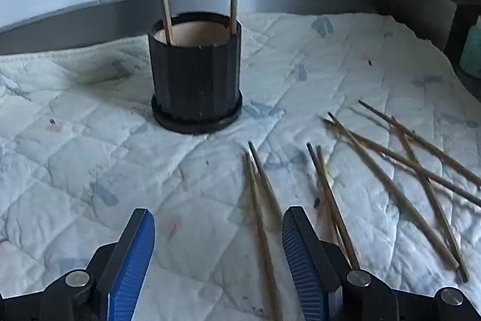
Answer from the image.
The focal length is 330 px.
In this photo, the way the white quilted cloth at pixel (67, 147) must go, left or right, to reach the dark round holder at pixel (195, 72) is right.
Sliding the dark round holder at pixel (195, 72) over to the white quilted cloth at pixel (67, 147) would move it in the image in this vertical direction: down.
